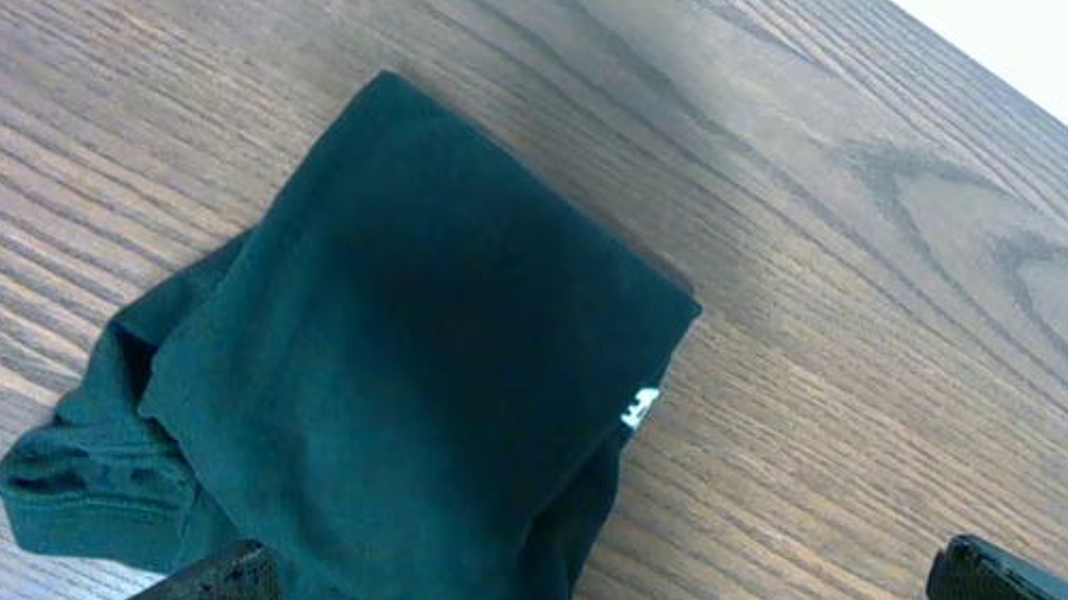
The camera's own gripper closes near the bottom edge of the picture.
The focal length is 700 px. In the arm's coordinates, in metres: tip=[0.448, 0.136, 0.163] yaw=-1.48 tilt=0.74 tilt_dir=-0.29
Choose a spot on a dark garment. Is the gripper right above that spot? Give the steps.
Dark garment: at (353, 396)
Spot straight below the gripper: (465, 523)
Gap right in the image ≈ -0.038 m
Gap up in the image ≈ 0.040 m
Image right, in the arm's axes = (cos(yaw), sin(yaw)) = (cos(-1.48), sin(-1.48)) = (0.091, -0.996)
Image up, in the arm's axes = (-sin(yaw), cos(yaw)) = (0.996, 0.091)
Move = gap right × image right + gap up × image up = -0.038 × (0.091, -0.996) + 0.040 × (0.996, 0.091) = (0.036, 0.041) m
Target = tip + move = (0.448, 0.136) + (0.036, 0.041) = (0.484, 0.177) m
Length of the move = √(0.036² + 0.041²) = 0.055 m
Lined up (within 0.02 m)? 0.055 ≥ 0.02, so no
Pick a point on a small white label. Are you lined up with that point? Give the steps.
Small white label: at (648, 393)
Spot straight below the gripper: (465, 523)
Gap right in the image ≈ 0.069 m
Gap up in the image ≈ 0.047 m
Image right, in the arm's axes = (cos(yaw), sin(yaw)) = (cos(-1.48), sin(-1.48)) = (0.091, -0.996)
Image up, in the arm's axes = (-sin(yaw), cos(yaw)) = (0.996, 0.091)
Move = gap right × image right + gap up × image up = 0.069 × (0.091, -0.996) + 0.047 × (0.996, 0.091) = (0.053, -0.064) m
Target = tip + move = (0.448, 0.136) + (0.053, -0.064) = (0.501, 0.072) m
Length of the move = √(0.053² + (-0.064)²) = 0.083 m
Lined up (within 0.02 m)? 0.083 ≥ 0.02, so no
